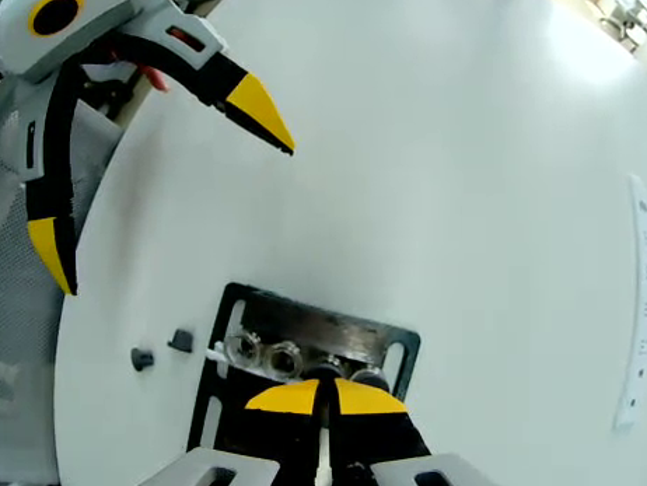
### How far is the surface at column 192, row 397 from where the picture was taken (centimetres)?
18.5 cm

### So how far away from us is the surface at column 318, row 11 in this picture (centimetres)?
27.8 cm

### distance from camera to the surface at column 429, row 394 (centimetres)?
18.0 cm

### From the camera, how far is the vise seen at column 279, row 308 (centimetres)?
15.7 cm

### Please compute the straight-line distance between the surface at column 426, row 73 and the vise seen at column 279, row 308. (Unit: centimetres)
25.4 cm

